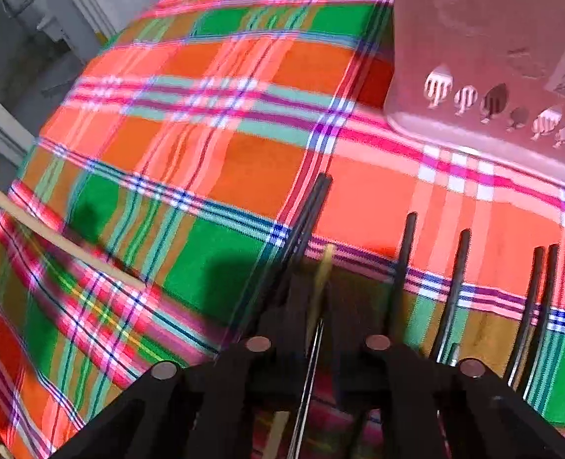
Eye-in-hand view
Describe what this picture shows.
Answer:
Dark gripper fingers reach over several black and light-coloured sticks that look like chopsticks, lying on a colourful plaid cloth near a pinkish container with white cutlery designs.
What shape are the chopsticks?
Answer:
Long, thin and straight
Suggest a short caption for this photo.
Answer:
Gripper over chopsticks on plaid cloth
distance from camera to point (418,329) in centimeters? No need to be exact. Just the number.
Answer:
11
